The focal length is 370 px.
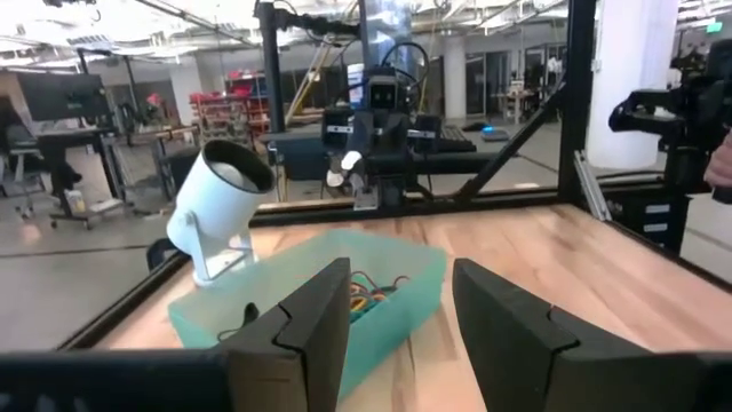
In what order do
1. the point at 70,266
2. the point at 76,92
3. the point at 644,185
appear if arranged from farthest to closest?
1. the point at 76,92
2. the point at 70,266
3. the point at 644,185

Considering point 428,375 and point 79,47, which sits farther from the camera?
point 79,47

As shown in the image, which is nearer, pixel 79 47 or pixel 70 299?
pixel 70 299

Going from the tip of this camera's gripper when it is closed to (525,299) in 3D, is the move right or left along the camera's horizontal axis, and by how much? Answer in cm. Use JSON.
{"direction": "right", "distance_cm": 2.3}

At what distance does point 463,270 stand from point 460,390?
0.27 meters

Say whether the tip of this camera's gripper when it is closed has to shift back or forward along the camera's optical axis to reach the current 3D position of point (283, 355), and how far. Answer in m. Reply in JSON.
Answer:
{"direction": "back", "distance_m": 0.055}

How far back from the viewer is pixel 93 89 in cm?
325.0

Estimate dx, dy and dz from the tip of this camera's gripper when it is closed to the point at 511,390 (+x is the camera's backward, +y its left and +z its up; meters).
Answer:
(0.037, -0.018, -0.016)

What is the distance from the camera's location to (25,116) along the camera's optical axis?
113.63 inches

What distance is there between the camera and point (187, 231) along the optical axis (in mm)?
502

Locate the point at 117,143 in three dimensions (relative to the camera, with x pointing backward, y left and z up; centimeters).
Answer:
(-336.6, 231.3, 60.6)

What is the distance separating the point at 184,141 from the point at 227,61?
38.28 inches

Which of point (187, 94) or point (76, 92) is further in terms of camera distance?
point (187, 94)

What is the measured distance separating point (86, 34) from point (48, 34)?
284mm

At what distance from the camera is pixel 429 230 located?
2.135ft

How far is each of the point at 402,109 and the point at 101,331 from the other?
46.5 centimetres

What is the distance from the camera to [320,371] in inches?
2.68

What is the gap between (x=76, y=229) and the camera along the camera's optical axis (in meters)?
2.75

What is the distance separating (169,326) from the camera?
1.436ft

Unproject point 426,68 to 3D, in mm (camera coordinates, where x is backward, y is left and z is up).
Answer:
(-559, -86, 214)

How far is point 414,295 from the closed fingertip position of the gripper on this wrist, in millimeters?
273

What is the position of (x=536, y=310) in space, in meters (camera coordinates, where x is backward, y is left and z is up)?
(-0.072, -0.033, -0.020)

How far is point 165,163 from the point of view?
338.6cm

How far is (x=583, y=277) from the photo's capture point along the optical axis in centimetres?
48.1

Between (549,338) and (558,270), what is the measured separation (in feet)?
1.63

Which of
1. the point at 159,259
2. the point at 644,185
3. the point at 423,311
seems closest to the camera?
the point at 423,311

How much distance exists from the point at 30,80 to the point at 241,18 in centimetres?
187.0
